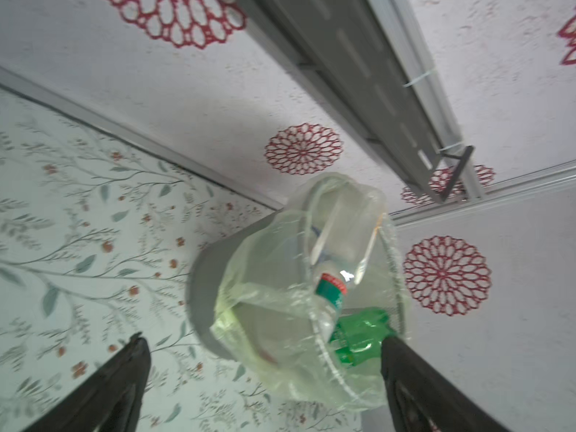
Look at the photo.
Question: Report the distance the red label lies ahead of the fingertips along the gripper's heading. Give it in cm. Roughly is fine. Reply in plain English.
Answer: Along where the gripper points, the separation between its tips and the red label is 15 cm.

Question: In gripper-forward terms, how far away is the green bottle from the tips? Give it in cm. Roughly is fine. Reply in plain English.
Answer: Counting only the direction the gripper points, the green bottle is ahead of the jaw tips by 17 cm.

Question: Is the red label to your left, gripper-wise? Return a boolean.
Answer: False

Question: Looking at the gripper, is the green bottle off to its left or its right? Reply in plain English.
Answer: The green bottle is positioned to the gripper's right.

